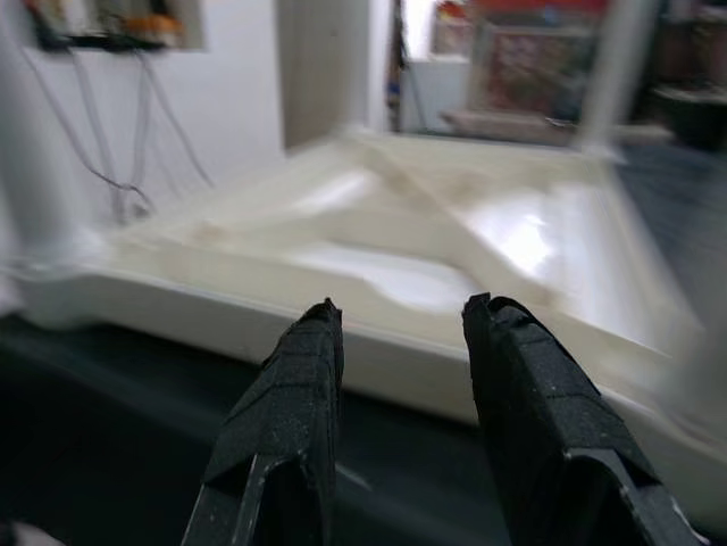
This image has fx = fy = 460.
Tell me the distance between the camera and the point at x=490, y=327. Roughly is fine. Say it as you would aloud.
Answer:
Eighty-seven millimetres.
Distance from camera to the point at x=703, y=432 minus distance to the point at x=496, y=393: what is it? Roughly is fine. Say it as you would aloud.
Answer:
Fifty-seven millimetres.
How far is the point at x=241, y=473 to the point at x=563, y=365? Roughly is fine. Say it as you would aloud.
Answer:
Fifty-two millimetres.
